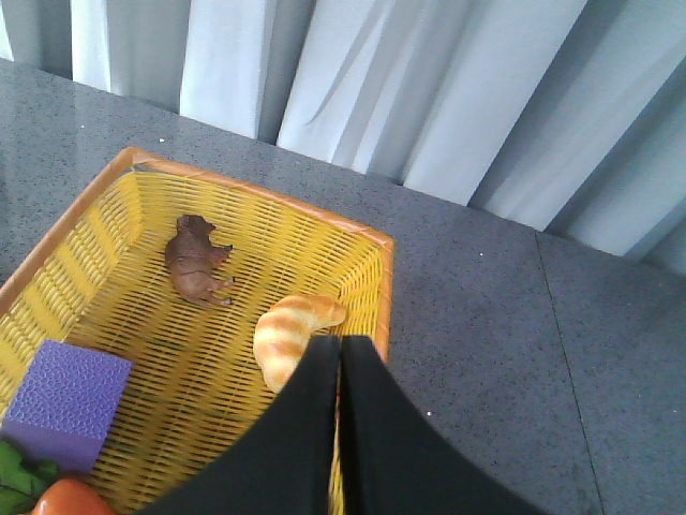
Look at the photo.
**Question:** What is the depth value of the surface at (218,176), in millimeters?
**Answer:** Its depth is about 531 millimeters.

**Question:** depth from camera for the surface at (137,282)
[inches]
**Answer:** Estimated at 19.2 inches.

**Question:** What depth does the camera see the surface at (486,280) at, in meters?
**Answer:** Roughly 0.655 meters from the viewpoint.

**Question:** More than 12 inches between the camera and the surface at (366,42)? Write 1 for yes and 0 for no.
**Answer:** 1

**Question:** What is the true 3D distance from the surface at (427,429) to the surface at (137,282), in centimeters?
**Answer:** It's about 45.7 centimeters.

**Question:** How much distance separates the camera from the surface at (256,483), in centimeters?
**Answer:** It's roughly 6.1 centimeters from the lens.

